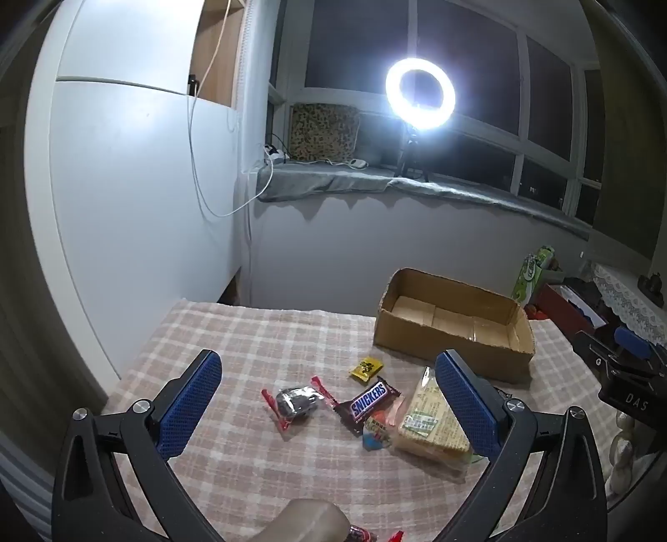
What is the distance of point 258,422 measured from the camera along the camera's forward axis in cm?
24.6

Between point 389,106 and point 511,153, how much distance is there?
0.939 meters

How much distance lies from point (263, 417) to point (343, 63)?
1.637 meters

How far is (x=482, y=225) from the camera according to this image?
0.777 meters

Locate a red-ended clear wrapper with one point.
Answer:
[297,402]

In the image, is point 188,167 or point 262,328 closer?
point 262,328

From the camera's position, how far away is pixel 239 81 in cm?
56.2

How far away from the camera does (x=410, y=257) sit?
2.734ft

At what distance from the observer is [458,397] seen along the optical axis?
0.080m

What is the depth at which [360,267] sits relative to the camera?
0.850 m

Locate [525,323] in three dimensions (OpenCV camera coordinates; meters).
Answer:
(0.336, 0.079, 0.339)

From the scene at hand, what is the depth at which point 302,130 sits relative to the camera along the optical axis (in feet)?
4.029

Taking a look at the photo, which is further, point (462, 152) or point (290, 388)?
point (462, 152)

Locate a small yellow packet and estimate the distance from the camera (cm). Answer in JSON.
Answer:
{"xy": [366, 368], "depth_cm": 32.8}

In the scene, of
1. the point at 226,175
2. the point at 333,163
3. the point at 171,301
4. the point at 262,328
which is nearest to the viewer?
the point at 262,328

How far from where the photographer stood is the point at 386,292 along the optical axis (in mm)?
399

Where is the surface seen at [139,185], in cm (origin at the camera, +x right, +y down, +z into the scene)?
(-28.4, -13.7, 28.9)

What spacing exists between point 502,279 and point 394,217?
552 millimetres

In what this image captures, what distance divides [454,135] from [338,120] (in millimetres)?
730
